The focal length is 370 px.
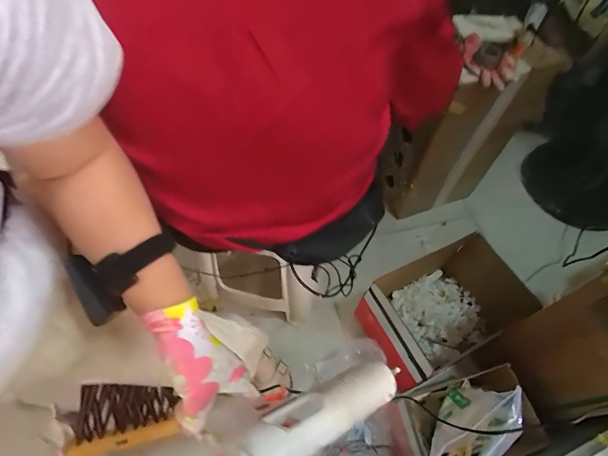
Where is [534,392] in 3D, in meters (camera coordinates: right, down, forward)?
(0.540, 0.386, 0.856)

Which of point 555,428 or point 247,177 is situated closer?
point 247,177

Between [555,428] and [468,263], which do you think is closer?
[555,428]

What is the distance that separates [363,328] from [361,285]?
0.422ft

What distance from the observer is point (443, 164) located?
142.5 centimetres

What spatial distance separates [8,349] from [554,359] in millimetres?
940

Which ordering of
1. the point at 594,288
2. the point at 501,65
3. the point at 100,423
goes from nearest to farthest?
1. the point at 594,288
2. the point at 100,423
3. the point at 501,65

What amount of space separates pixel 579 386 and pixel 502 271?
38.6 cm

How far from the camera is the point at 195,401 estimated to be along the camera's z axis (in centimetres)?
31.6

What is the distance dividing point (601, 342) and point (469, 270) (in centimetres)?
48.3

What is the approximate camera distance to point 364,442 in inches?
36.15

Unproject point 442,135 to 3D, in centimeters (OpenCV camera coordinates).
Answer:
(49.8, -33.3, 131.6)

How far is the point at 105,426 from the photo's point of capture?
75.3 cm

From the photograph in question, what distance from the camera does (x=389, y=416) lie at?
100.0 cm

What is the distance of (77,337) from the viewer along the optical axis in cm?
41.6

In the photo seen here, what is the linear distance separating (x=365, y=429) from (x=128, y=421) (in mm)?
563

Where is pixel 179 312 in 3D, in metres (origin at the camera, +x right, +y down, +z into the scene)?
(-0.115, 0.079, 0.338)

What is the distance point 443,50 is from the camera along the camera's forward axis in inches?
21.50

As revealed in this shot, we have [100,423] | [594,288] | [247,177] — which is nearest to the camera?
[247,177]

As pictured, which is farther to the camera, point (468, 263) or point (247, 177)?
point (468, 263)

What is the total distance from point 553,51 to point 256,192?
1184 millimetres

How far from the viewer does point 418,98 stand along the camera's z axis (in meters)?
0.665

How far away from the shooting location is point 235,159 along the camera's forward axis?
0.432 meters
